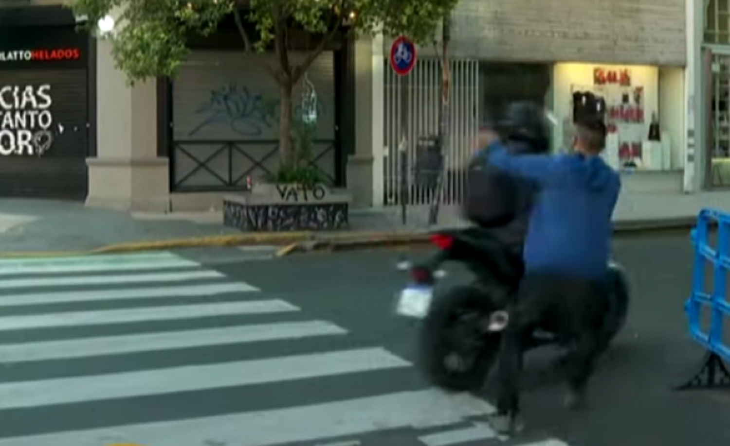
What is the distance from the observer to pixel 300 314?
11305 millimetres

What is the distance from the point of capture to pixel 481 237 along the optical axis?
8.03 meters

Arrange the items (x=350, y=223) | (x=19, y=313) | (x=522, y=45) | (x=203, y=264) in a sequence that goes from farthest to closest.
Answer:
1. (x=522, y=45)
2. (x=350, y=223)
3. (x=203, y=264)
4. (x=19, y=313)

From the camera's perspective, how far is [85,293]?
12.6 metres

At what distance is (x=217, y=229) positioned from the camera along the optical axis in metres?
19.4

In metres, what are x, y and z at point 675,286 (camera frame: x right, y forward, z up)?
(3.53, 13.57, -0.72)

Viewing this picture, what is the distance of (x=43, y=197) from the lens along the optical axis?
23.6 m

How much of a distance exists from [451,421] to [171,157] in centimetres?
1561

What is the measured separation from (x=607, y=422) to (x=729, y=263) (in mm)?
1543

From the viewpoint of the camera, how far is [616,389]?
8438mm

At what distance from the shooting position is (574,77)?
2700cm

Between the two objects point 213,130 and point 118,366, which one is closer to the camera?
point 118,366

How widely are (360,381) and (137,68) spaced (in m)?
11.5

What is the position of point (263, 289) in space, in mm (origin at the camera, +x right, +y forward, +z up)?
(-1114, 13031, -731)

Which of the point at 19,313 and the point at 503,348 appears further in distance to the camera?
the point at 19,313

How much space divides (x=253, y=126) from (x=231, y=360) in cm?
1423

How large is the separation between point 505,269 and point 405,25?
1175 centimetres

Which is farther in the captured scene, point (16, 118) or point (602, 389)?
point (16, 118)

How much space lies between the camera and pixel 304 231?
1923 centimetres

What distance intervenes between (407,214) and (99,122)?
239 inches

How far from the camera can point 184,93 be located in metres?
22.5

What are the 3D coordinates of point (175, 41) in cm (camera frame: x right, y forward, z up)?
(-301, 1898, 289)

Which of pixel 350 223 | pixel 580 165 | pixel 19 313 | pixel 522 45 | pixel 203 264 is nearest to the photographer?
pixel 580 165
